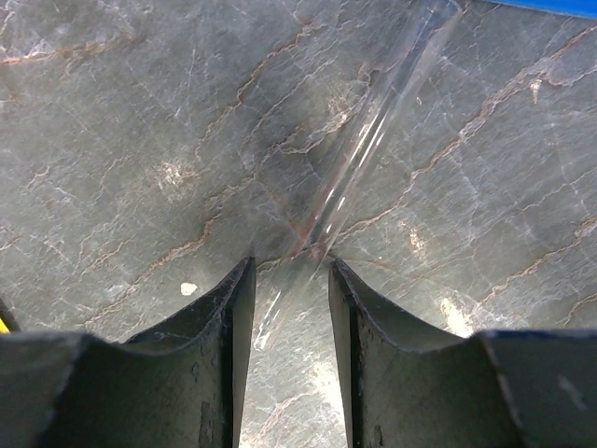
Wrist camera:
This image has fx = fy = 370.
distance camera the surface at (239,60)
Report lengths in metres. ~0.127 m
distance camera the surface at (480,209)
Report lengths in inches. ~5.9 in
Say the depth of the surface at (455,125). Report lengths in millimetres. ~139 mm
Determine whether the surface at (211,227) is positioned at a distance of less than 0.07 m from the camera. no
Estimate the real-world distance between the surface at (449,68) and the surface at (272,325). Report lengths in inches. ~4.9 in
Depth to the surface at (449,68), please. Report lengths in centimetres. ~13.2 cm
